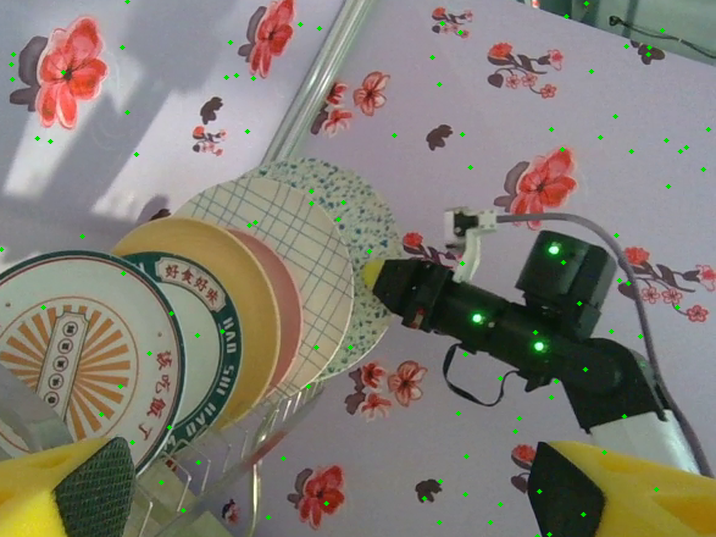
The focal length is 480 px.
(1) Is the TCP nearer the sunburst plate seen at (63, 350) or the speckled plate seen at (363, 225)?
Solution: sunburst plate
